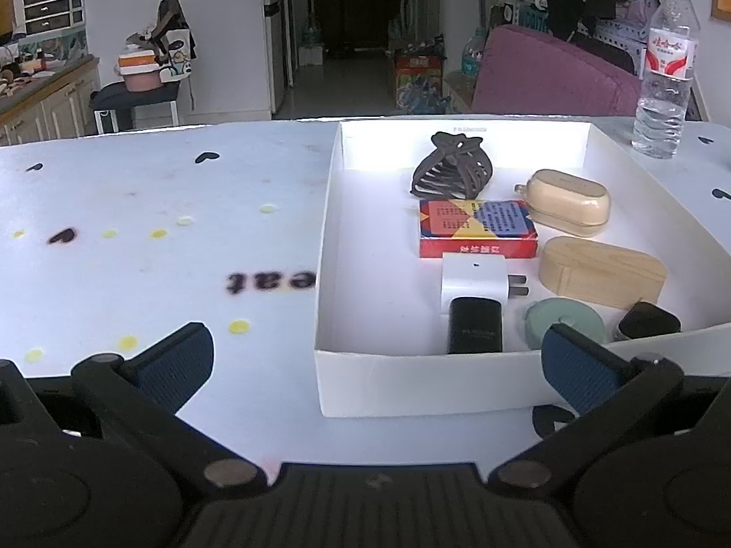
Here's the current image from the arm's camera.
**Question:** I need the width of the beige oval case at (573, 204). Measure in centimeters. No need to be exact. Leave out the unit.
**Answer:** 5

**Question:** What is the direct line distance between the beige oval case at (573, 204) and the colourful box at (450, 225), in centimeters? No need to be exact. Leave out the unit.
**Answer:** 10

